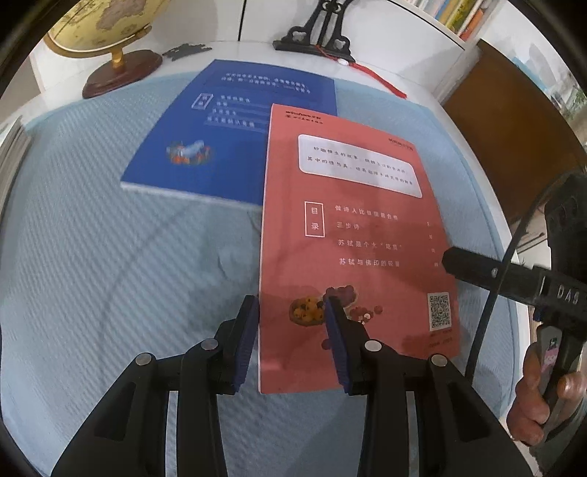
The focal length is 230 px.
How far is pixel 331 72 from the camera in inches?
10.88

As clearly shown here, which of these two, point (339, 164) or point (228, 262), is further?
point (339, 164)

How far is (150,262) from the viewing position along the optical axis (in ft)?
0.383

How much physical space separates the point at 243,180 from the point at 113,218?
97 mm

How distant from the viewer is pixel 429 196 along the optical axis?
0.185 m

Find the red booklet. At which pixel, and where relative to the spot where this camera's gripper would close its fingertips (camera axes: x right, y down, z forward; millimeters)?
[360,235], offset (46, -42, 17)

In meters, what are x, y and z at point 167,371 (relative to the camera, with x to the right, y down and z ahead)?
(-0.045, 0.046, 0.063)

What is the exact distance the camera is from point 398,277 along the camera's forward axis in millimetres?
143

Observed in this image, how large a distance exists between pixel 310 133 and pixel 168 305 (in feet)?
0.539

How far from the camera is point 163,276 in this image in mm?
116

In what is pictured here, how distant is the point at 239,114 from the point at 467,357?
301mm

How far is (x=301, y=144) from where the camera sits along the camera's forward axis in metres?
0.165

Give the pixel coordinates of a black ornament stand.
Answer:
(315, 37)

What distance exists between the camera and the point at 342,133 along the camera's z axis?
7.18 inches

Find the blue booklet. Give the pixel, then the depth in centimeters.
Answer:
(234,132), 16.1 centimeters

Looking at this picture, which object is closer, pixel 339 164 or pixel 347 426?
pixel 347 426

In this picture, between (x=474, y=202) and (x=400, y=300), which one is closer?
(x=400, y=300)

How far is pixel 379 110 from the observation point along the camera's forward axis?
0.790 feet

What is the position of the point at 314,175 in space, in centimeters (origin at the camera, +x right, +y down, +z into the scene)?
(1.7, -5.0, 15.6)

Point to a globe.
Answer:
(91, 22)

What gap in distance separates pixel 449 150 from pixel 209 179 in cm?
32.4
